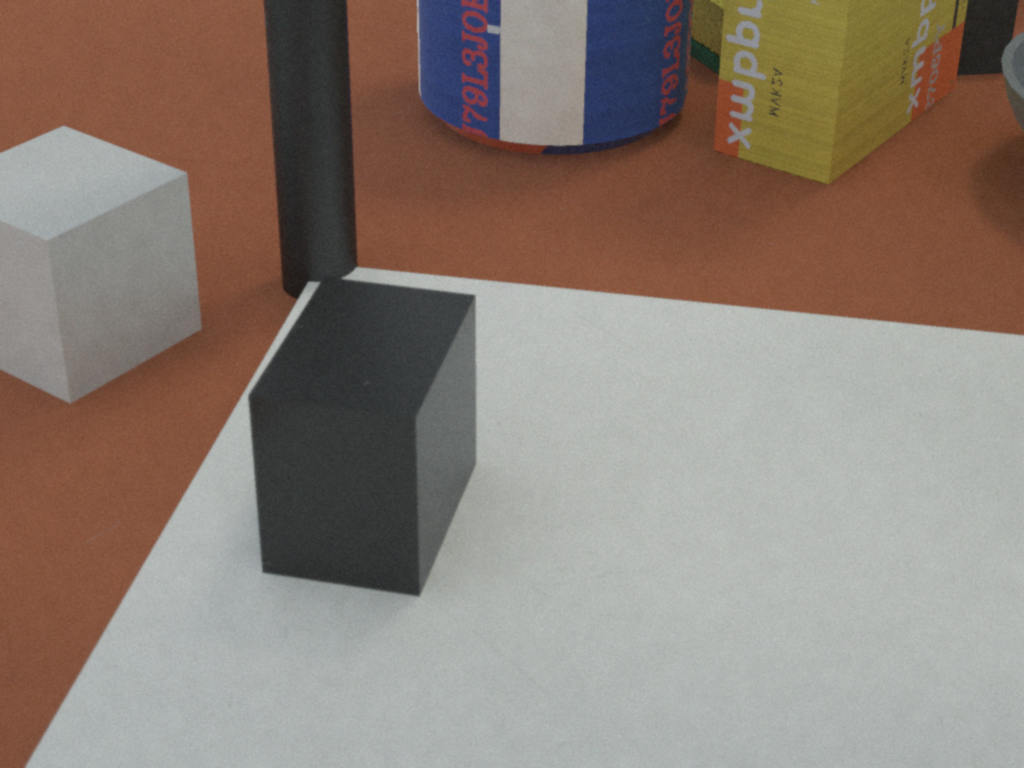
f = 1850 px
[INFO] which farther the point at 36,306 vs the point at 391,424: The point at 36,306.
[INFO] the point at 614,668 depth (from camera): 36.3 centimeters.
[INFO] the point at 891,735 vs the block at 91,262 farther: The block at 91,262.
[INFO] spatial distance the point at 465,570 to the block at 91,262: 12.5 centimeters.
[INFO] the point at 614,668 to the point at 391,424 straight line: 6.5 centimeters.
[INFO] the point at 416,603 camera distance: 37.9 centimeters.
